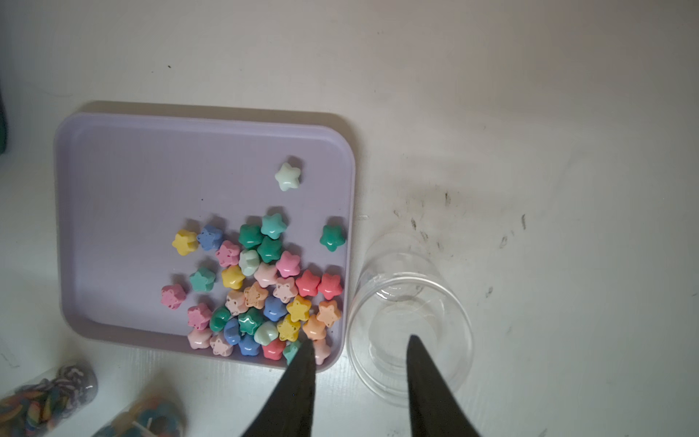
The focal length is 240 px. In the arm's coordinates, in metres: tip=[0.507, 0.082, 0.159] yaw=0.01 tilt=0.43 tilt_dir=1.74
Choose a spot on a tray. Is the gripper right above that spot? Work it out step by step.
Tray: at (151, 176)
Going straight down, the gripper lands at: (367, 263)
Error right in the image ~ -0.224 m
Error up in the image ~ 0.078 m
Image right, in the arm's axes = (cos(yaw), sin(yaw)) = (cos(0.01), sin(0.01)) = (1.000, 0.010)
Image up, in the arm's axes = (-sin(yaw), cos(yaw)) = (-0.010, 1.000)
Move = error right * image right + error up * image up = -0.224 * (1.000, 0.010) + 0.078 * (-0.010, 1.000) = (-0.225, 0.076) m
Target = tip + move = (0.507, 0.082) + (-0.225, 0.076) = (0.282, 0.158) m
Distance to move = sqrt((-0.225)**2 + 0.076**2) = 0.237 m
Lined up (within 0.02 m)? 0.237 >= 0.02, so no
